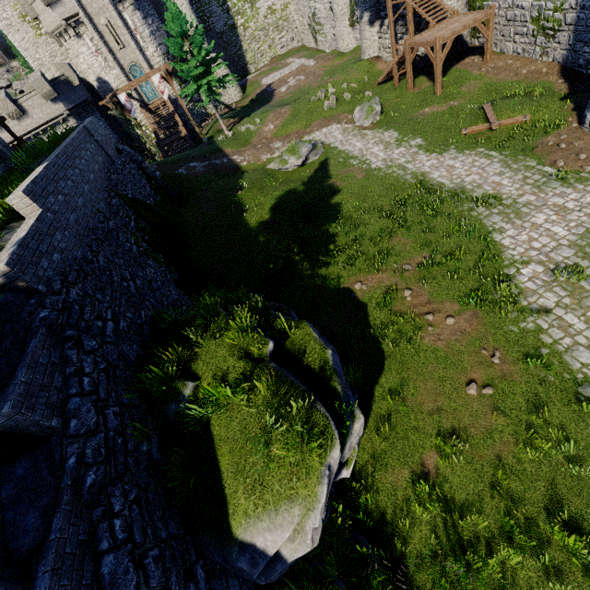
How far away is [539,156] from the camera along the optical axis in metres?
13.2

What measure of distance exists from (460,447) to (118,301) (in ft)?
33.7

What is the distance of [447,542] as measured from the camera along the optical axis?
6.43 metres

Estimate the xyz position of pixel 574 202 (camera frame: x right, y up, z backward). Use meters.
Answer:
(10.39, 3.44, -10.95)

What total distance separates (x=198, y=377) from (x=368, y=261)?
8658mm

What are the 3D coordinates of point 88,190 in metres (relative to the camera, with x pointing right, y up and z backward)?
(-8.27, 4.20, -11.84)

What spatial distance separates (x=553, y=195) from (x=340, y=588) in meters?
14.5

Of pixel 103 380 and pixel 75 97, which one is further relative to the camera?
pixel 75 97

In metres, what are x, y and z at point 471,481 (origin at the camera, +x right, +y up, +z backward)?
(4.15, -4.39, -6.93)

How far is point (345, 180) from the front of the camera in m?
18.0

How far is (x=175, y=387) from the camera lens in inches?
265

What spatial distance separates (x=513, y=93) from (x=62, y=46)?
46.2 m

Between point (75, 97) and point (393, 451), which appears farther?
point (75, 97)

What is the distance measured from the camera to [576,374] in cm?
754

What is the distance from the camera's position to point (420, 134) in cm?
1820

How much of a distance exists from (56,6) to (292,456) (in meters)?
46.7

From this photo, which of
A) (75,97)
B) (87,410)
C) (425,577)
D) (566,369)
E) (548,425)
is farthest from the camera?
(75,97)

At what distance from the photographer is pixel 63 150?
1159 cm

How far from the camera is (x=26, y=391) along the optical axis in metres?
5.19

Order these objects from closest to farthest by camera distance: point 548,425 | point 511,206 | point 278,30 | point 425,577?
point 425,577 → point 548,425 → point 511,206 → point 278,30

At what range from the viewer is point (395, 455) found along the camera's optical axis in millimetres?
7812

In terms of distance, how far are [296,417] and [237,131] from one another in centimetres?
3226

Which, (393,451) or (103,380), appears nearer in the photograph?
(103,380)
